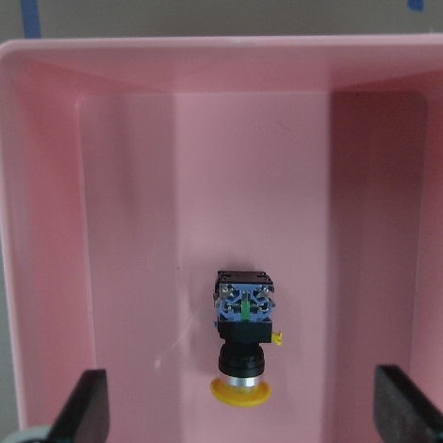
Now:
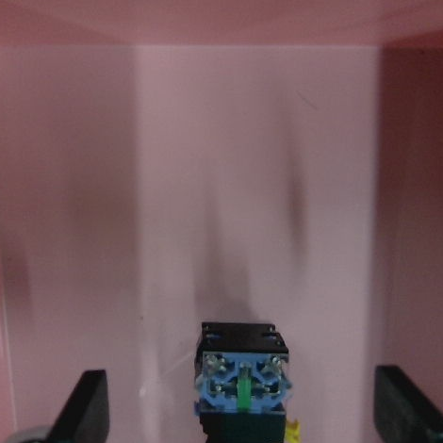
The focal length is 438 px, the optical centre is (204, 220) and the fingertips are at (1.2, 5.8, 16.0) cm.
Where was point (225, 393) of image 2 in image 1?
[233, 310]
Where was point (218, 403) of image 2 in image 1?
[229, 316]
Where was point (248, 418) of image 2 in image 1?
[248, 326]
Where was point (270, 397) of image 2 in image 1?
[262, 312]
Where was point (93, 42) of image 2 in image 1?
[147, 93]
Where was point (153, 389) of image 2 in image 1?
[185, 317]
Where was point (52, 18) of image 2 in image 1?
[127, 84]
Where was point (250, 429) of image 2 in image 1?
[249, 332]
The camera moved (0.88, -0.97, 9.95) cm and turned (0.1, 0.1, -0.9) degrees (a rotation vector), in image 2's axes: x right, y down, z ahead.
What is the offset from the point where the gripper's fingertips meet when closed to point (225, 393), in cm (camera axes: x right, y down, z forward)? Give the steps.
Match in image 1: (233, 310)
Lens distortion: small
With the camera's turn undone = (233, 310) rotated by (-0.1, -0.1, 0.9) degrees = (231, 311)
Disparity in y = 311 - 393 = -82 px
Pixels from centre = 311 - 220 = 91 px
Depth = (focal length * move down - pixels from centre * move ahead) / disparity = (438 * (-0.97) - 91 * 9.95) / (-82) = (-424.86 - 905.45) / (-82) = -1330.31 / (-82) = 16.2 cm
Right of the camera = (x - centre x) * depth / focal length = (225 - 204) * 16.2 / 438 = 0.8 cm
Down from the camera = (y - centre y) * depth / focal length = (393 - 220) * 16.2 / 438 = 6.4 cm
Offset = (right, down, depth) - fingertips = (0.8, 6.4, 16.2) - (1.2, 5.8, 16.0) = (-0.4, 0.6, 0.2) cm
If I closed now, would that point be between the fingertips? yes
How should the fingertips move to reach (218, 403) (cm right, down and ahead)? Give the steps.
Match in image 1: (229, 316)
Lens distortion: small
With the camera's turn undone = (229, 316) rotated by (-0.1, -0.1, 0.9) degrees = (227, 317)
Disparity in y = 317 - 403 = -86 px
Pixels from centre = 317 - 220 = 97 px
Depth = (focal length * move down - pixels from centre * move ahead) / disparity = (438 * (-0.97) - 97 * 9.95) / (-86) = (-424.86 - 965.15) / (-86) = -1390.01 / (-86) = 16.2 cm
Right of the camera = (x - centre x) * depth / focal length = (218 - 204) * 16.2 / 438 = 0.5 cm
Down from the camera = (y - centre y) * depth / focal length = (403 - 220) * 16.2 / 438 = 6.8 cm
Offset = (right, down, depth) - fingertips = (0.5, 6.8, 16.2) - (1.2, 5.8, 16.0) = (-0.7, 1.0, 0.2) cm
If I closed now, would that point be between the fingertips? maybe
